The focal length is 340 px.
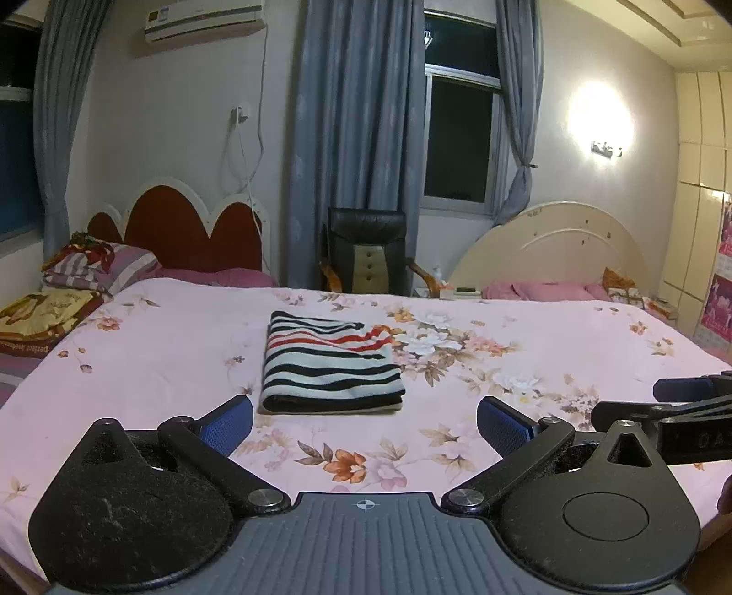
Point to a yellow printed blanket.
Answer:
(44,316)

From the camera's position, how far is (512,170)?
2.005m

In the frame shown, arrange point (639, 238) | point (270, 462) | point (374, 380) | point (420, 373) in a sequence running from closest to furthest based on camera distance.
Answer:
point (270, 462) → point (374, 380) → point (420, 373) → point (639, 238)

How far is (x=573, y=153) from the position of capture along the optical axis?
1947 mm

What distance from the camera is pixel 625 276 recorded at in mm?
2296

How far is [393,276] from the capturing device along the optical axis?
193.6 centimetres

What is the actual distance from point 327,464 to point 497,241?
6.846ft

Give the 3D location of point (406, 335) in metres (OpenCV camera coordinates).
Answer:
(0.089, 0.039, 0.776)

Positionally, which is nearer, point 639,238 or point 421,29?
point 421,29

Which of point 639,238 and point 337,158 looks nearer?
point 337,158

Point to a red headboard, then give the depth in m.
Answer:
[183,229], 1.873 m

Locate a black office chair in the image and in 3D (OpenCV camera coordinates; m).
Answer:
(368, 250), at (0.009, -0.372, 1.858)

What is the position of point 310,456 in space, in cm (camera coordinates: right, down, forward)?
(-7.4, 17.9, 41.5)

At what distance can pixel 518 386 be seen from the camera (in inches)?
23.43

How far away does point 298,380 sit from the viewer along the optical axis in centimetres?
51.5

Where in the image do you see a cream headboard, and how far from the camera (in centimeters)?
(558, 247), 217.5 centimeters

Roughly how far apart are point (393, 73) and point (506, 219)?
118.0cm

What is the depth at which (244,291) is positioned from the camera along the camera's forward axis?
3.009 ft

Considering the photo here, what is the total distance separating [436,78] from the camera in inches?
69.76

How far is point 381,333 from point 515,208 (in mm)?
1819

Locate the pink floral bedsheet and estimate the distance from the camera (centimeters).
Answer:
(160, 348), 57.8 centimeters

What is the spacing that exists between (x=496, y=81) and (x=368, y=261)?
1548mm

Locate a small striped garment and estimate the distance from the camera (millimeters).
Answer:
(331,364), 549 millimeters
